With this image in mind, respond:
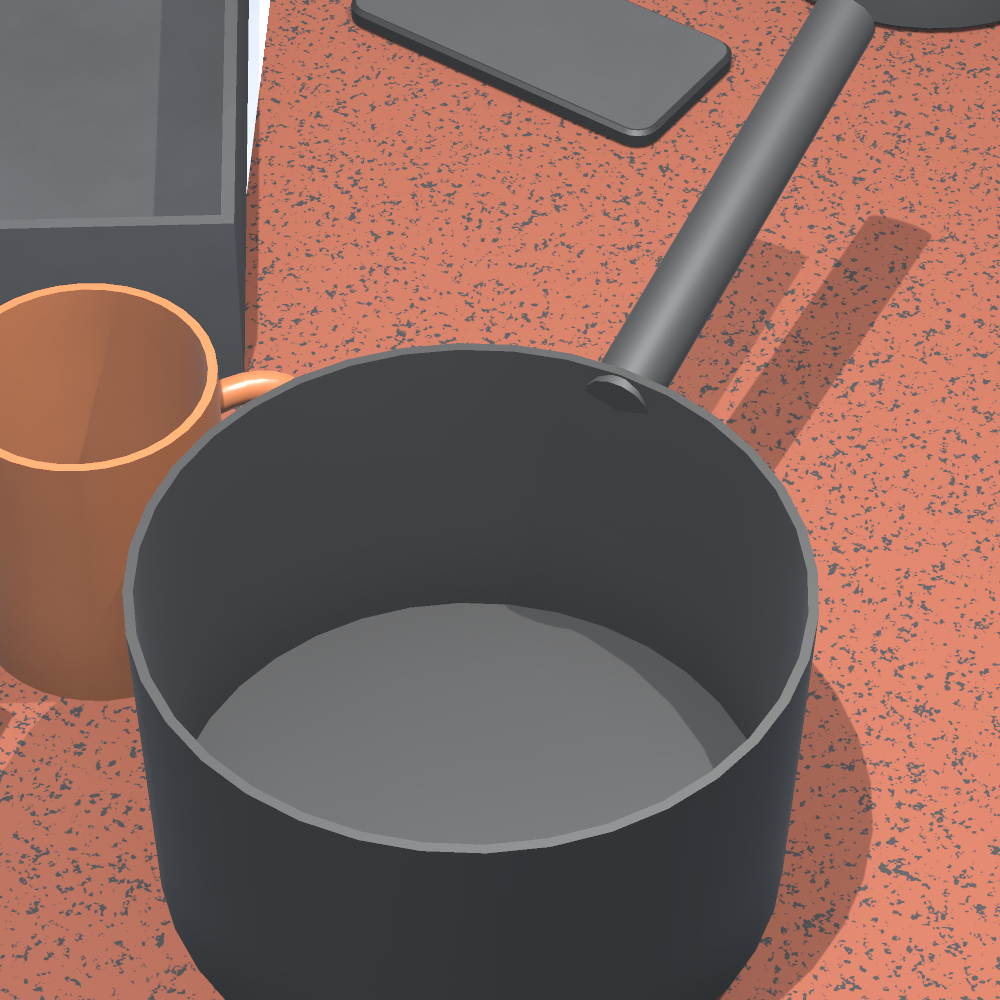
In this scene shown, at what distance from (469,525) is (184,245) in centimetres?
14.5

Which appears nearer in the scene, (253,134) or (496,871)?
(496,871)

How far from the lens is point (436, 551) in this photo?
3.780 ft

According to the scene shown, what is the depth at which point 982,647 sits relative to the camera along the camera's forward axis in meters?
1.16

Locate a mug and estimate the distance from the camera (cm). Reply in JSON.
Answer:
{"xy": [85, 518], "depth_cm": 108.5}

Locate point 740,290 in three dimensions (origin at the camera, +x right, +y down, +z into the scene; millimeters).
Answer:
(87, -75, 1283)

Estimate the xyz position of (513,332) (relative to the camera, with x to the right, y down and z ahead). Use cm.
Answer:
(0.5, -6.0, 126.7)

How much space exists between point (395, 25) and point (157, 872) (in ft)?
1.36

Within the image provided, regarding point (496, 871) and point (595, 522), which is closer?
point (496, 871)

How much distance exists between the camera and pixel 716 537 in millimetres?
1097

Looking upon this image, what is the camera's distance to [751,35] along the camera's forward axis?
1386 millimetres

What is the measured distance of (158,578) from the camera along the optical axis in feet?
3.48

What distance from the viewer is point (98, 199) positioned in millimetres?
1311

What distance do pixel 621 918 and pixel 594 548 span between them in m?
0.18

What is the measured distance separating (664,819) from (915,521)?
0.27m

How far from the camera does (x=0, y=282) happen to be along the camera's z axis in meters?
1.21

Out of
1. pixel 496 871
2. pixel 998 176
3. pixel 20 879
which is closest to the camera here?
pixel 496 871

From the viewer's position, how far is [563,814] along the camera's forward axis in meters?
1.11
